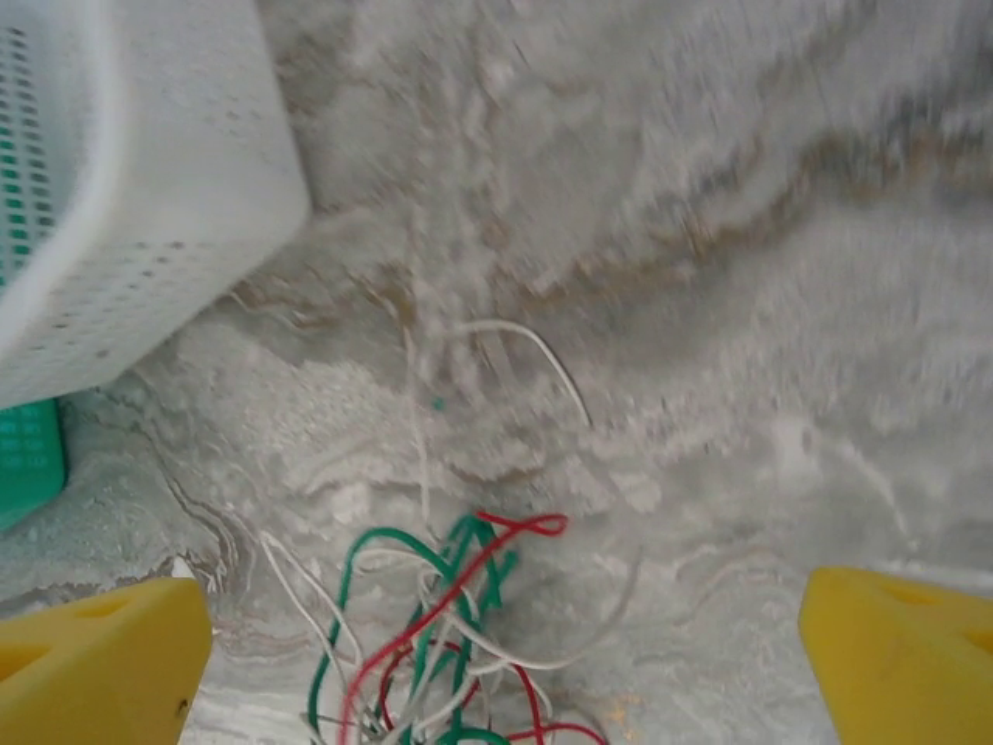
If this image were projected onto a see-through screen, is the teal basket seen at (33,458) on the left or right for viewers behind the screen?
right
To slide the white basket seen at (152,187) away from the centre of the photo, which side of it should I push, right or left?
right
